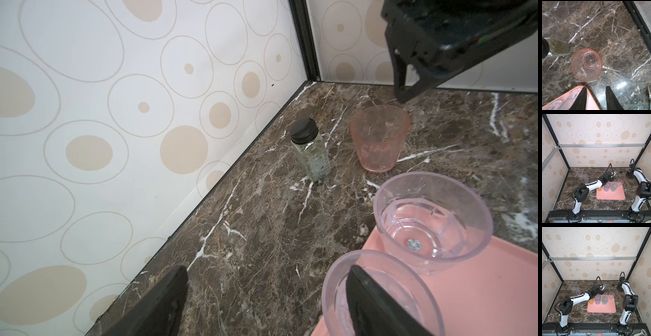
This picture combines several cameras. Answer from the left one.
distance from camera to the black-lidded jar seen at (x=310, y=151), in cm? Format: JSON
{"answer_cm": 29.5}

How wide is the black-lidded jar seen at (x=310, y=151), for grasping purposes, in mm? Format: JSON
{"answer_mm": 49}

